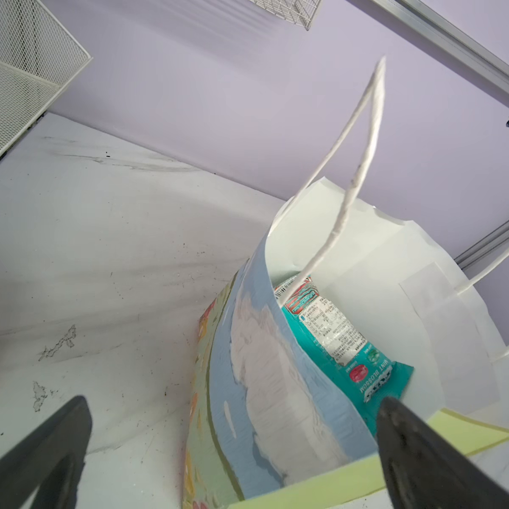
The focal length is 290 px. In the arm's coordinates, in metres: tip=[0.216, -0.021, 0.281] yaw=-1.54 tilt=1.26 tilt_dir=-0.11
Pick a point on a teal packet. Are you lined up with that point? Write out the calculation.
Teal packet: pixel (364, 373)
Going straight down, the gripper lands at: (127, 498)
Error right in the image ≈ 0.167 m
Error up in the image ≈ 0.075 m
Image right, in the arm's axes = (cos(yaw), sin(yaw)) = (cos(-1.54), sin(-1.54)) = (0.031, -1.000)
Image up, in the arm's axes = (-sin(yaw), cos(yaw)) = (1.000, 0.031)
Move = error right × image right + error up × image up = 0.167 × (0.031, -1.000) + 0.075 × (1.000, 0.031) = (0.080, -0.165) m
Target = tip + move = (0.216, -0.021) + (0.080, -0.165) = (0.296, -0.186) m
Distance to move = √(0.080² + (-0.165)²) = 0.183 m
Lined up (within 0.02 m)? 0.183 ≥ 0.02, so no
